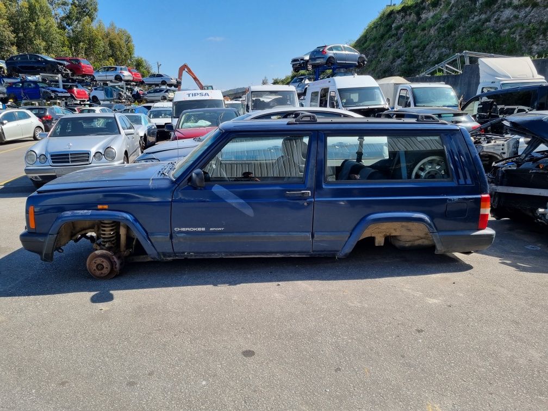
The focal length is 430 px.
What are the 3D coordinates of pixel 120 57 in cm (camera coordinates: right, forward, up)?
(-2307, 6438, 2225)

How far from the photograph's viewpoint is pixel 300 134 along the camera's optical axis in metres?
4.35

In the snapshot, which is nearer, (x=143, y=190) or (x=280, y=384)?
(x=280, y=384)

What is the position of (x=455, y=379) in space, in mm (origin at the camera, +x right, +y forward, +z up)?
(1193, 2803, -1140)

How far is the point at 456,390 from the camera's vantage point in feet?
8.84

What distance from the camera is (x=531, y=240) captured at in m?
5.71

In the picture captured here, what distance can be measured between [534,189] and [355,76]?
10903mm

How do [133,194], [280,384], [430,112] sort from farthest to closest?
[430,112], [133,194], [280,384]

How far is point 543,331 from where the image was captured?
11.0 feet

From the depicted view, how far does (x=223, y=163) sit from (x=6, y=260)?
2.96m

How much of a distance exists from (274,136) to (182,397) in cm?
263

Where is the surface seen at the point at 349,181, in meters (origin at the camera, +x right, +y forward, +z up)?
(0.78, 4.37, 0.25)

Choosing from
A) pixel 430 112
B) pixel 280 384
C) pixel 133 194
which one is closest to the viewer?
pixel 280 384

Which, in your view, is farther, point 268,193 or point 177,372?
point 268,193

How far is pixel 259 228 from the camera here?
4.30m

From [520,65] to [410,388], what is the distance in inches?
619

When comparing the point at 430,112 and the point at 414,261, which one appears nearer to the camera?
the point at 414,261

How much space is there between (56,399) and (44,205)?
2.18m

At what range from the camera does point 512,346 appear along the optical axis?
3.16 metres

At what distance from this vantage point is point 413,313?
365 cm

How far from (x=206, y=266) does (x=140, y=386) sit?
197 centimetres

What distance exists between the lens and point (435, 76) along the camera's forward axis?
2438cm

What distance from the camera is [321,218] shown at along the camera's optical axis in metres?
4.30
